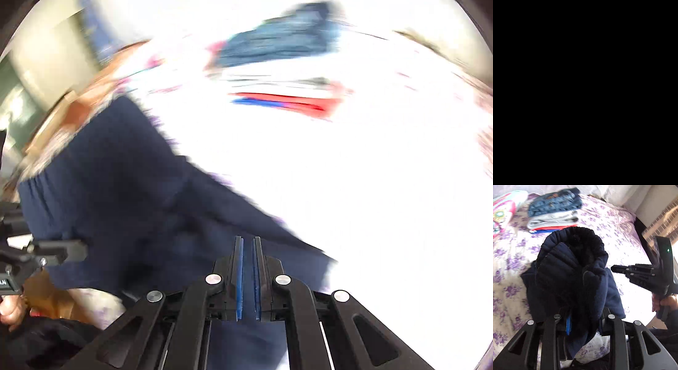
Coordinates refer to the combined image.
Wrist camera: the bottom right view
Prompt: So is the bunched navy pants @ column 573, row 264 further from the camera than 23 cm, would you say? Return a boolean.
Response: False

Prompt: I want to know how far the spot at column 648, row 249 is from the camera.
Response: About 65.2 cm.

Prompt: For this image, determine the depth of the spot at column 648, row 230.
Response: About 53.1 cm.

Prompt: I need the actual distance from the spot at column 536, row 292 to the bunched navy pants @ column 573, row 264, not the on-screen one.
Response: About 14.3 cm.

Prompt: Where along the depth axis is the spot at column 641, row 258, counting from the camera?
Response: About 56.0 cm.

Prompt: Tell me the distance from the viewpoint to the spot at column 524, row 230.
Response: About 27.7 cm.

